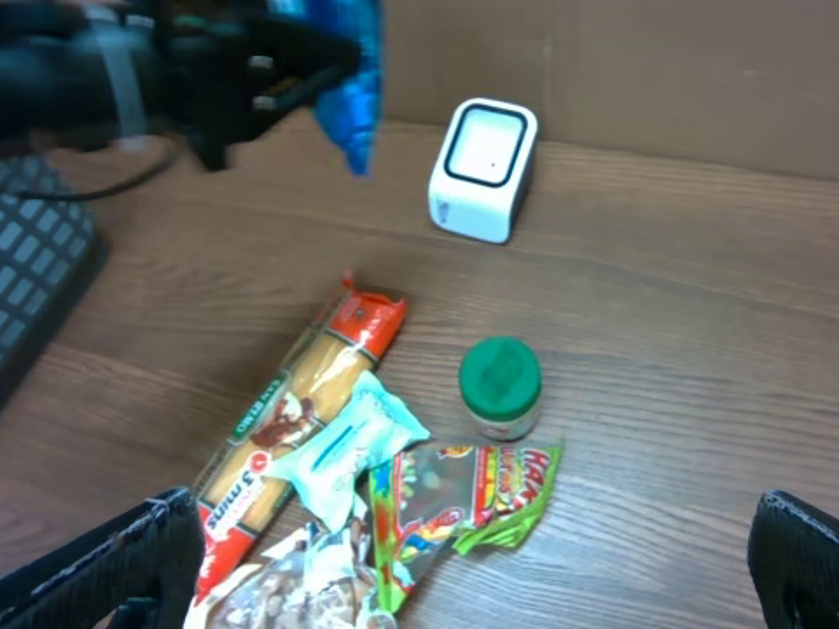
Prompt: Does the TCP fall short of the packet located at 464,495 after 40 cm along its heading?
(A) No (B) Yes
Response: (A)

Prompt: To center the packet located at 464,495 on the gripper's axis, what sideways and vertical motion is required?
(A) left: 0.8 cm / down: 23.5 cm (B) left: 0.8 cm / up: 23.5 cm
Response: (A)

